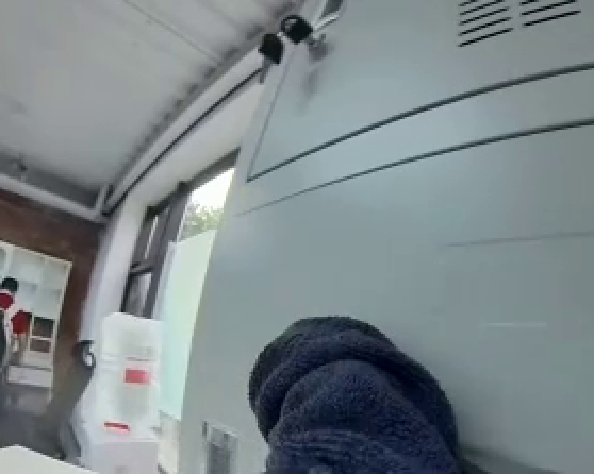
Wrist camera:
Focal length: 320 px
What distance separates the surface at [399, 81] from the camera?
0.179m
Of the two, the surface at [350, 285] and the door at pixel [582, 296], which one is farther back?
The surface at [350, 285]
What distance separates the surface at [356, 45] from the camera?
0.237m
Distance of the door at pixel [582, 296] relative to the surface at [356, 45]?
0.239m
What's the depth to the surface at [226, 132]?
2.261m
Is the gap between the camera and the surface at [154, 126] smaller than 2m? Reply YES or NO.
NO
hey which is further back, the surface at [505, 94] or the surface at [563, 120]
The surface at [505, 94]
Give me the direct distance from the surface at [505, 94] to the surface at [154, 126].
3.158m
